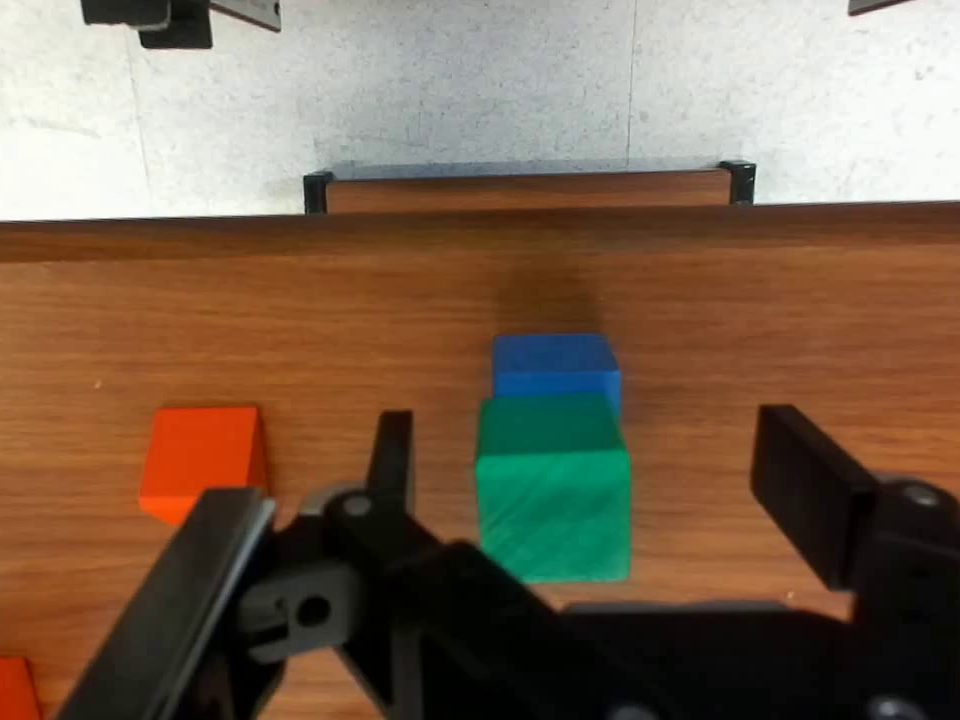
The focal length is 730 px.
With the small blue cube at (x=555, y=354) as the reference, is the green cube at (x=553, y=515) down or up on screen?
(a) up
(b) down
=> (b)
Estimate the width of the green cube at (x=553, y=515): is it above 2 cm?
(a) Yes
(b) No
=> (a)
